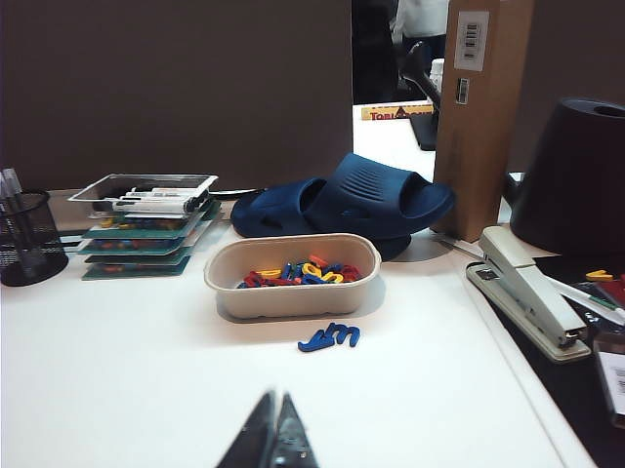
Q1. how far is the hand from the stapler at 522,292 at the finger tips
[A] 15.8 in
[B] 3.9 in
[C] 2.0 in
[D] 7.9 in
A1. A

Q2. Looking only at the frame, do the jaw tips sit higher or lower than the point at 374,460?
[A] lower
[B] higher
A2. B

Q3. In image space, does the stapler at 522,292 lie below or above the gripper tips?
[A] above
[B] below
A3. A

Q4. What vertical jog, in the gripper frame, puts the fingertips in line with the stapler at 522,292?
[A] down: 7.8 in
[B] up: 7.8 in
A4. A

